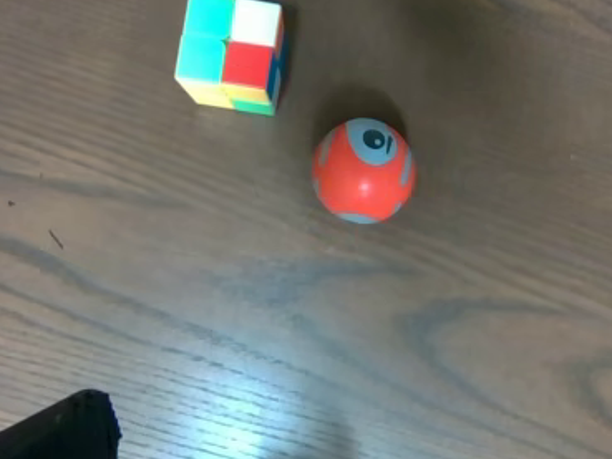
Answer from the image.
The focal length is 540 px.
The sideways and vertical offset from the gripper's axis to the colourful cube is seven centimetres left and two centimetres up.
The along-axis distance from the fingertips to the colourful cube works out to twenty-two centimetres.
